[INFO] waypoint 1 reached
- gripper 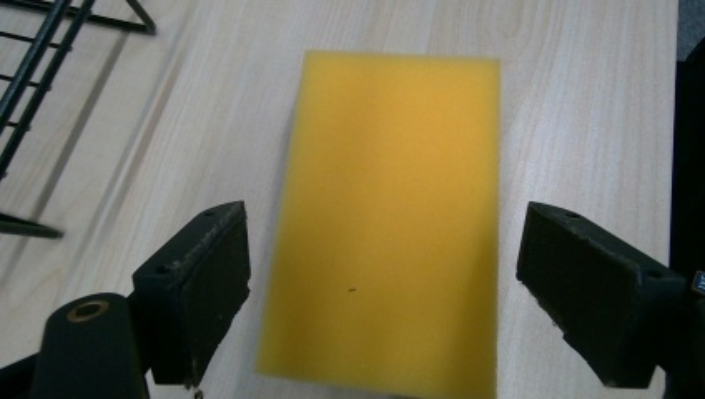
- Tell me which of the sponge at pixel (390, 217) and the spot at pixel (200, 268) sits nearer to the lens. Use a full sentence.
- Of the two, the sponge at pixel (390, 217) and the spot at pixel (200, 268), the one nearest the camera is the spot at pixel (200, 268).
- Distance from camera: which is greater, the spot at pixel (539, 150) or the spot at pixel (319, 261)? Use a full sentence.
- Comparing the spot at pixel (319, 261) and the spot at pixel (539, 150), the more distant object is the spot at pixel (539, 150).
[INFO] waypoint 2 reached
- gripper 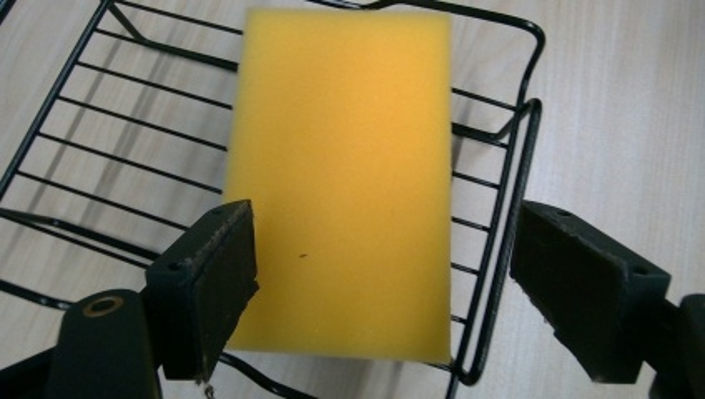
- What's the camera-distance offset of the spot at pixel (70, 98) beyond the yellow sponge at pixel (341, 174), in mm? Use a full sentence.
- Taking the yellow sponge at pixel (341, 174) as the reference, the spot at pixel (70, 98) is farther away by 61mm.
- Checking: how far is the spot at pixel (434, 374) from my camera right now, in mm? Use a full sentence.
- Along the camera's viewing axis, the spot at pixel (434, 374) is 157mm out.
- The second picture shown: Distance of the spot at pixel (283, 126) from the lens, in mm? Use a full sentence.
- Measured from the camera, the spot at pixel (283, 126) is 118mm away.
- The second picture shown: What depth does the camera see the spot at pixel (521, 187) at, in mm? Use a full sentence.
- The camera is separated from the spot at pixel (521, 187) by 129mm.
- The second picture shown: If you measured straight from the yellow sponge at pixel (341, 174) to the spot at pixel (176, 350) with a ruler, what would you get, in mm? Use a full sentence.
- The distance separating the yellow sponge at pixel (341, 174) and the spot at pixel (176, 350) is roughly 67mm.
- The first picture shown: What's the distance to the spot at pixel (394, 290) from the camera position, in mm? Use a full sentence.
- The camera depth at the spot at pixel (394, 290) is 106mm.
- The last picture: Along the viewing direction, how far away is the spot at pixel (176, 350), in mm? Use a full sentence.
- The image puts the spot at pixel (176, 350) at a depth of 67mm.
